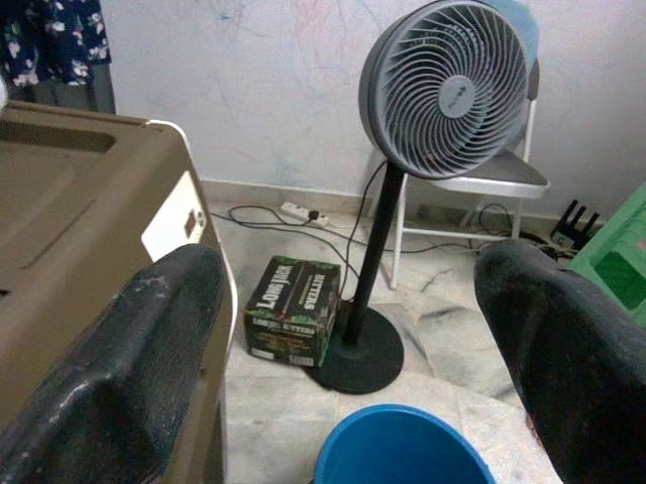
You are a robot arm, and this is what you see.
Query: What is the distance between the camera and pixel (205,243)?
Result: 13.5 in
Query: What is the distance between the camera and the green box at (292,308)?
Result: 36.5 in
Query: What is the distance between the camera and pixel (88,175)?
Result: 9.9 in
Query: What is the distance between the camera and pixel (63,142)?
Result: 11.5 in
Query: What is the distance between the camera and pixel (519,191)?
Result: 44.0 in
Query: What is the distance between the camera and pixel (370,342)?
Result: 41.3 in
